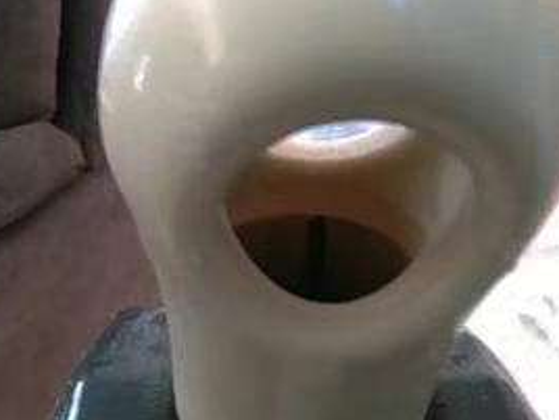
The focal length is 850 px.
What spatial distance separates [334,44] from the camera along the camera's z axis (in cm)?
6.4

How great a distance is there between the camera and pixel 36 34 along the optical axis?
0.896m

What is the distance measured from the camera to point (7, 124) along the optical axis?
2.946 ft

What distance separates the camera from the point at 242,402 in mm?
63

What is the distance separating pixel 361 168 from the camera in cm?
6.6

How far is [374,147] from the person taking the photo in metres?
0.067

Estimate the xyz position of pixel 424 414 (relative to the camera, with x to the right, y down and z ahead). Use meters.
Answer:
(0.012, 0.017, 0.069)

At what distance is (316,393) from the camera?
0.061 m

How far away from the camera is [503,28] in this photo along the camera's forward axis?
0.066 m

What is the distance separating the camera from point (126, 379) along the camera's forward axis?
0.073 m

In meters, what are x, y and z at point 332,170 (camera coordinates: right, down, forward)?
(0.004, -0.003, 0.066)

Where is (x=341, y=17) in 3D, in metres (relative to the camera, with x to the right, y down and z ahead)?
(0.004, -0.014, 0.063)
